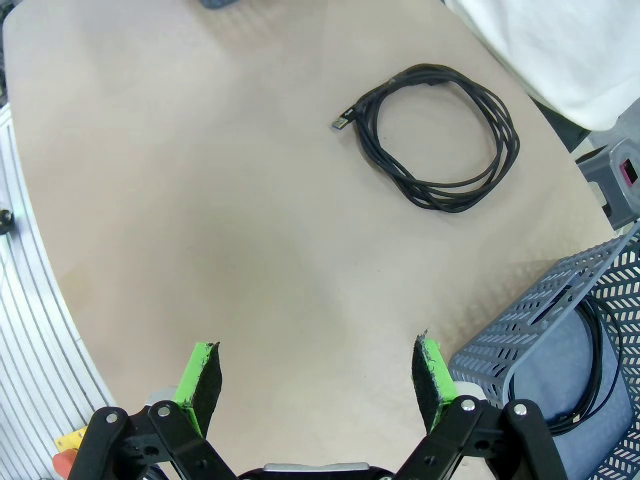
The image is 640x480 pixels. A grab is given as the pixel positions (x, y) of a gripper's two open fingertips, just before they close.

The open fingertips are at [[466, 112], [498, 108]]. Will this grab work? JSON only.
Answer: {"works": true}

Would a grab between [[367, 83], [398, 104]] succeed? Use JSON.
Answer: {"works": true}

